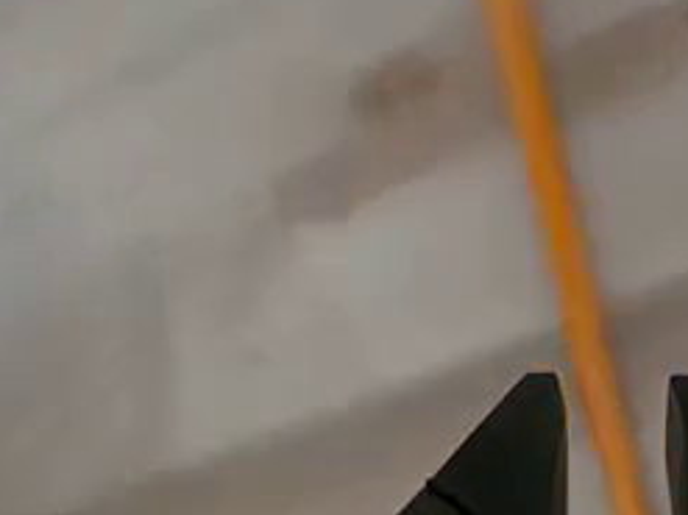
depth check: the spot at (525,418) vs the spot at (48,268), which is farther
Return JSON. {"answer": "spot at (48,268)"}
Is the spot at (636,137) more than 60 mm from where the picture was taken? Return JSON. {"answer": true}
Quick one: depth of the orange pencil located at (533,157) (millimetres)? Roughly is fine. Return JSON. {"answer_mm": 160}
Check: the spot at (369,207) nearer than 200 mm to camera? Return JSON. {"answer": true}
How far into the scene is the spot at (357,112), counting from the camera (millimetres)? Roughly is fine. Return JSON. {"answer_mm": 167}
